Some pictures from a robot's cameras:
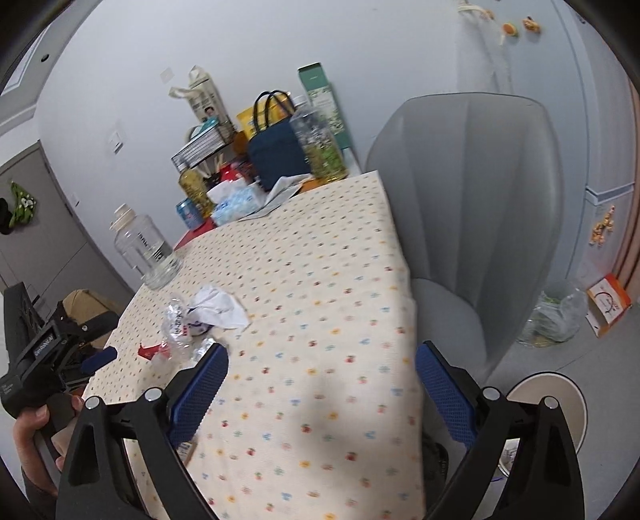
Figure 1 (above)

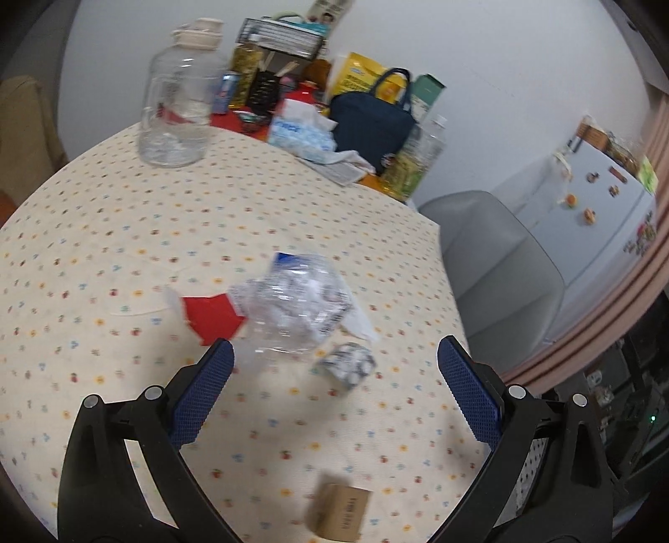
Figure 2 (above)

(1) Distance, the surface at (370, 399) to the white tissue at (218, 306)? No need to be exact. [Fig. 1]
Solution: 238 mm
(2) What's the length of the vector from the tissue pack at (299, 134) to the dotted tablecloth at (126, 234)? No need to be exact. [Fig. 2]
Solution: 381 mm
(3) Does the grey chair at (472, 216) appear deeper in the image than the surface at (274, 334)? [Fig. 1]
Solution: yes
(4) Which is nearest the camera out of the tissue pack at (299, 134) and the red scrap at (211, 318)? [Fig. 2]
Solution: the red scrap
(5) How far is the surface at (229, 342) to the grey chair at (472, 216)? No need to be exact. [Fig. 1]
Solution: 486 mm
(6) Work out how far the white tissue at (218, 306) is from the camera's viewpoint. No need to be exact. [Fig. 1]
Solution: 320 mm
